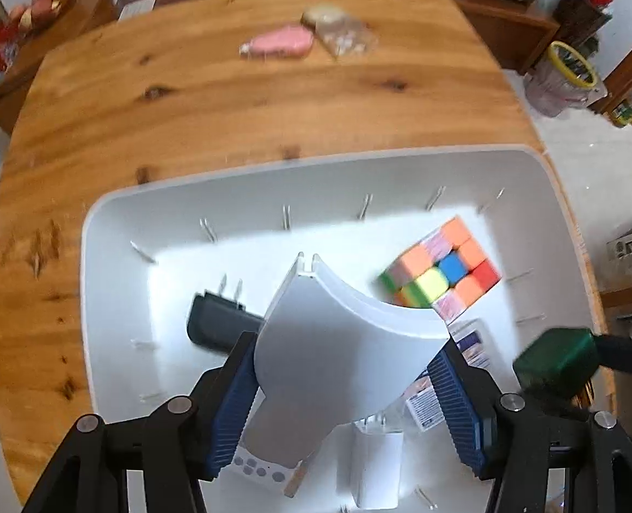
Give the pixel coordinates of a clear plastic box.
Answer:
(345, 38)

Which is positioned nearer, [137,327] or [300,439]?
[300,439]

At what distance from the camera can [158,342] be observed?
0.22 meters

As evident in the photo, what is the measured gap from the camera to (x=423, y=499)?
0.604ft

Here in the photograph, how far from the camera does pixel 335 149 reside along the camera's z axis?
10.88 inches

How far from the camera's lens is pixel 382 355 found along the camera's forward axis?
9.7cm

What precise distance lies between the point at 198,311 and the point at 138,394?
7.2cm

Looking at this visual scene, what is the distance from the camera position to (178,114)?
282 mm

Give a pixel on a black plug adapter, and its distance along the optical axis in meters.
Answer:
[217, 329], 0.208 meters

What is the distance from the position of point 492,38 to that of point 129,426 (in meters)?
1.48

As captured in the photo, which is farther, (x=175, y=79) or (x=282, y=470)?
(x=175, y=79)

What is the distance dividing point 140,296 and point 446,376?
207 mm

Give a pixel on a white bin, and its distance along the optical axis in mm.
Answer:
(94, 270), 163 mm

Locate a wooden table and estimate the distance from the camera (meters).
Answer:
[179,106], 0.284 meters

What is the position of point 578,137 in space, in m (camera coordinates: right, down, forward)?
(1.192, -0.549, 1.114)

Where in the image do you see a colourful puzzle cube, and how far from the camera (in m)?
(439, 281), 0.193 m

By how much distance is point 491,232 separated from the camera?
258mm

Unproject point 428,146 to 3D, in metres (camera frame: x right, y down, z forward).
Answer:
(0.102, -0.102, 0.284)

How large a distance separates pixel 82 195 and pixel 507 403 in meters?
0.34

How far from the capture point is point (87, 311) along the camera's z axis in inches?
5.90

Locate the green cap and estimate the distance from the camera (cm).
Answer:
[554,362], 11.3 cm

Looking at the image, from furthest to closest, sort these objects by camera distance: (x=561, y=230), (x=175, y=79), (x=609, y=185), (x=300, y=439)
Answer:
(x=609, y=185), (x=175, y=79), (x=561, y=230), (x=300, y=439)

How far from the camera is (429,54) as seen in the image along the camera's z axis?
32.3 centimetres
